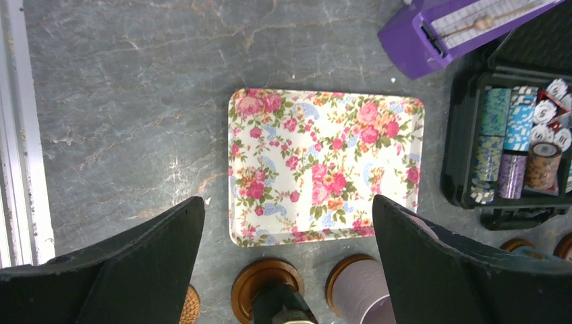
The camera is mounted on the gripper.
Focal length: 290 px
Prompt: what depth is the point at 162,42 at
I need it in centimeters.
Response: about 35.3 centimeters

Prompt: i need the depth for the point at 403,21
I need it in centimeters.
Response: about 38.2 centimeters

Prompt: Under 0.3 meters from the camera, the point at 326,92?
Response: no

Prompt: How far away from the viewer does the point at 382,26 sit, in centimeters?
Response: about 42.6 centimeters

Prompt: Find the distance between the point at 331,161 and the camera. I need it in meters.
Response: about 0.430 meters

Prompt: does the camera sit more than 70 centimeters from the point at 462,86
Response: no

